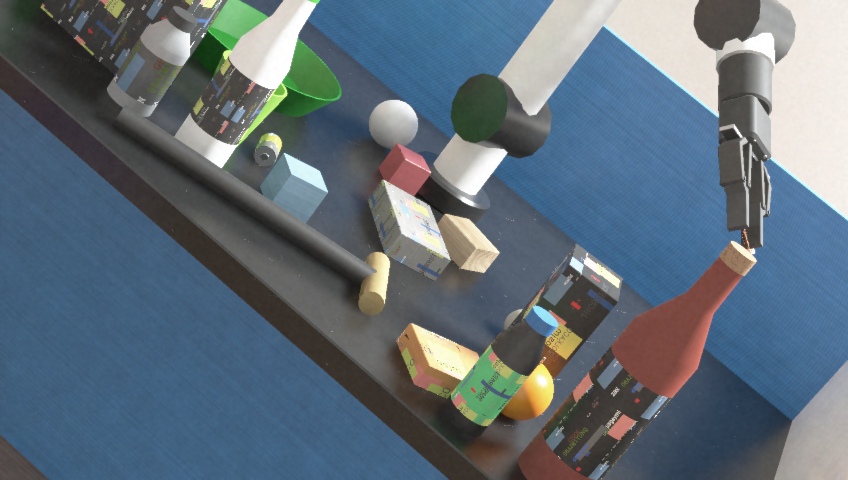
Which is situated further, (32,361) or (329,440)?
(32,361)

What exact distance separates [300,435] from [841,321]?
2.881ft

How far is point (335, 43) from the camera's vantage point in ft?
7.632

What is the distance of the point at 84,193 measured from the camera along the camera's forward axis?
250.5cm

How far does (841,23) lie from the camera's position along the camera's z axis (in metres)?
5.687

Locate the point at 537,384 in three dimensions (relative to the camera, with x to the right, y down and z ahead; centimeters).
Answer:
(11.5, 14.7, 151.7)

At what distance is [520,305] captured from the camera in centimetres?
186.0

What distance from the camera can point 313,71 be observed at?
2.018 m

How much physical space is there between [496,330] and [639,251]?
1.805 feet

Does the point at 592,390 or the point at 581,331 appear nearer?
the point at 592,390

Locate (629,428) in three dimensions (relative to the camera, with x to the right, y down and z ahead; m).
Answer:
(0.195, 0.179, 1.420)

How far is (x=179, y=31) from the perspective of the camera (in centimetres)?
156.8

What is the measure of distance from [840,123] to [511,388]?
4.365 metres

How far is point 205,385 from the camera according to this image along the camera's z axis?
8.159 ft

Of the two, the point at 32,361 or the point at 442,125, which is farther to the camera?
the point at 32,361

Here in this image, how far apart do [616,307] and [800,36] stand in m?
4.010

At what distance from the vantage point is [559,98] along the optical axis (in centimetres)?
222.8
